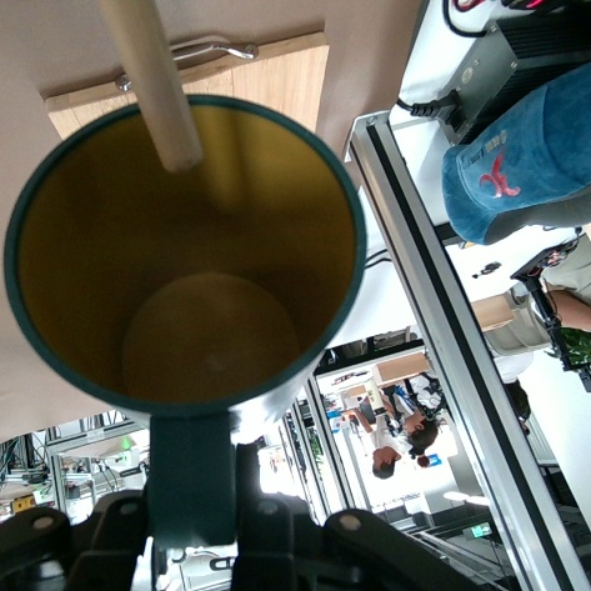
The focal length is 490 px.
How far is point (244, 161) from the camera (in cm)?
13.9
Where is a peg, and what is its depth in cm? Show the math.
Position in the image: (154, 81)
Edge pixels: (133, 89), (178, 72)
Apparent size = sqrt((178 - 133)^2 + (89 - 72)^2) = 48 px
True size: about 1.0 cm
Distance = focal length * true size / apparent size = 490 * 1.0 / 48 = 10.2 cm
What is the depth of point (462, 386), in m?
0.441
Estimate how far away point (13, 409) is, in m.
1.291
